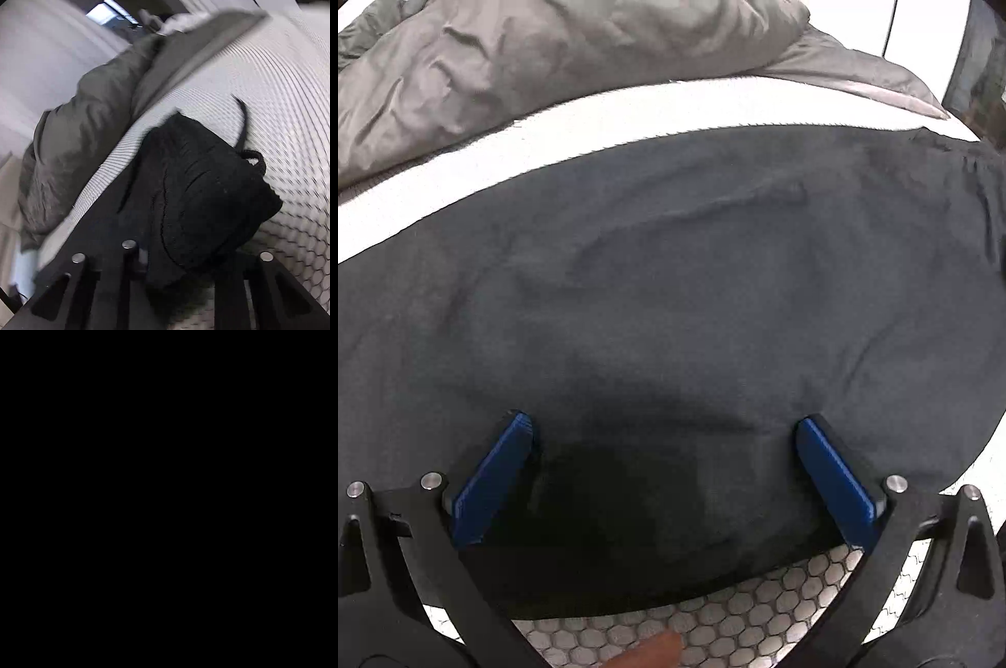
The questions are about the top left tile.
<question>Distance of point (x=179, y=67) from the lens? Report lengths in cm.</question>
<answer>Looks like 39.7 centimeters.</answer>
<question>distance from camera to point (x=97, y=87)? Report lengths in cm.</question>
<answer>Close to 46.8 centimeters.</answer>
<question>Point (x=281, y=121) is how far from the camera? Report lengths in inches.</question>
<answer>Roughly 5.9 inches.</answer>
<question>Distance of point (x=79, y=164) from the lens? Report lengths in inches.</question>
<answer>About 20.3 inches.</answer>
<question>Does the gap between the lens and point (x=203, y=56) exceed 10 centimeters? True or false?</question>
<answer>true</answer>
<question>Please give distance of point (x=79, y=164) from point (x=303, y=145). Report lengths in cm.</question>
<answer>It comes to 58.3 centimeters.</answer>
